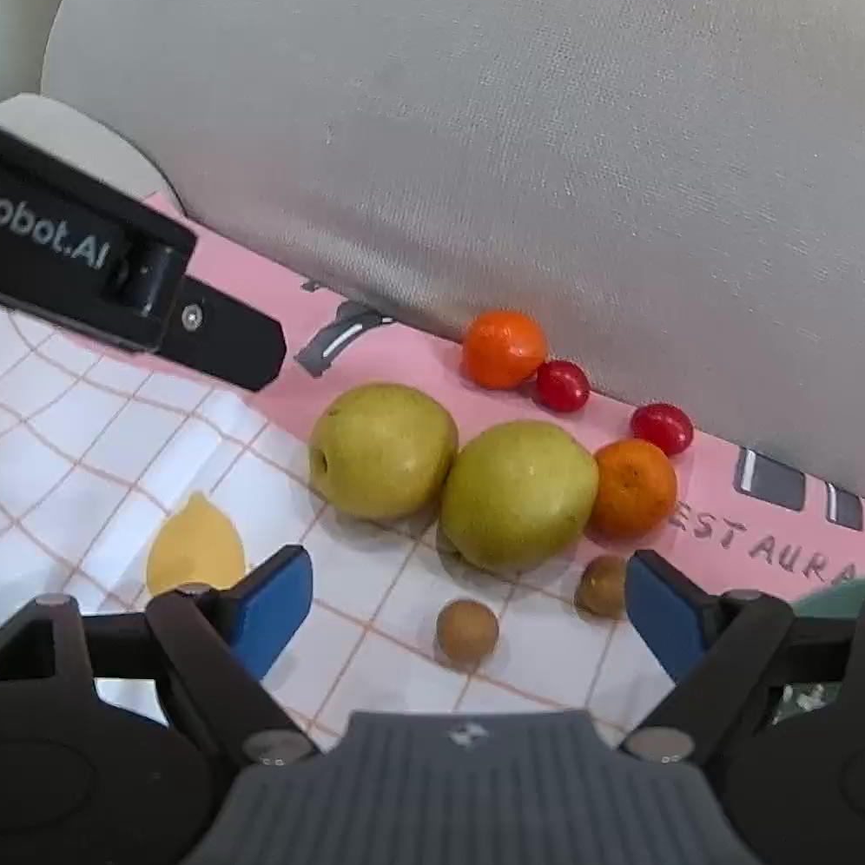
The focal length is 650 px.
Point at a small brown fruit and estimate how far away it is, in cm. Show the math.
Pixel: (468, 630)
Edges: (435, 625), (496, 645)
Span in pixels = √((496 - 435)² + (645 - 625)²) = 64 px
True span ≈ 2.6 cm
Distance from the camera = focal length × true span / span in pixels = 650 × 2.6 / 64 = 26.4 cm
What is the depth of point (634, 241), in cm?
31.9
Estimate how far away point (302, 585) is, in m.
0.120
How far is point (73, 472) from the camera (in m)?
0.279
